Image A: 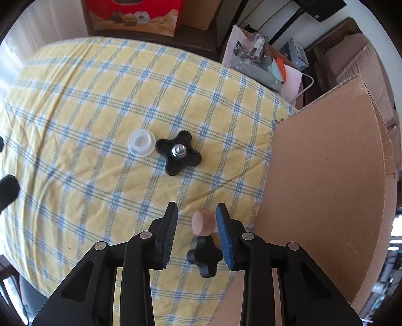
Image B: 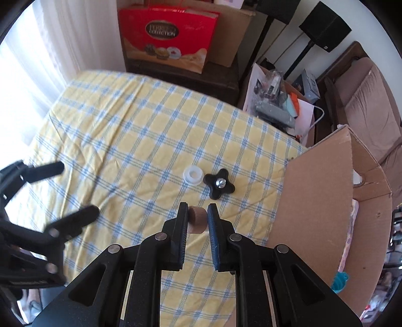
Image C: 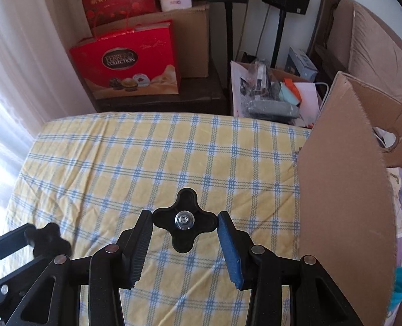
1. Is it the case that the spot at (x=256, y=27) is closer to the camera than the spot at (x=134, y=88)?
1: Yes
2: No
2
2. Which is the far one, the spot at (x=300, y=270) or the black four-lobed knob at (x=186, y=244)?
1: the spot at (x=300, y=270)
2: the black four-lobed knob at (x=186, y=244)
2
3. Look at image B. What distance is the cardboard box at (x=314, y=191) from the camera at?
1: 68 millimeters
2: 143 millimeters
2
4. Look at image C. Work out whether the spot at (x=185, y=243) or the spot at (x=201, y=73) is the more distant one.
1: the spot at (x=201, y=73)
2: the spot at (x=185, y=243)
1
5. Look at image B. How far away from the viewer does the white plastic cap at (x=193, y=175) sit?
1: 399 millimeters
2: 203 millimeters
2
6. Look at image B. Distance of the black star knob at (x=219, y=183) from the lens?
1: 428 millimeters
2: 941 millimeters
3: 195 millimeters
3
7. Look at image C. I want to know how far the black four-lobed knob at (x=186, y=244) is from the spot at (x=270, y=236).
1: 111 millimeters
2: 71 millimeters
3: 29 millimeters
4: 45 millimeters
1
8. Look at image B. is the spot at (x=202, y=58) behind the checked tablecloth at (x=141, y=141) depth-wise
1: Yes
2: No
1
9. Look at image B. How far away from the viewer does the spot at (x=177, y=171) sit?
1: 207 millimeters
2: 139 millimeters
1
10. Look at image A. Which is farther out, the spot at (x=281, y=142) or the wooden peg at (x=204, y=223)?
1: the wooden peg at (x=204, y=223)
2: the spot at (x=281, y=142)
2
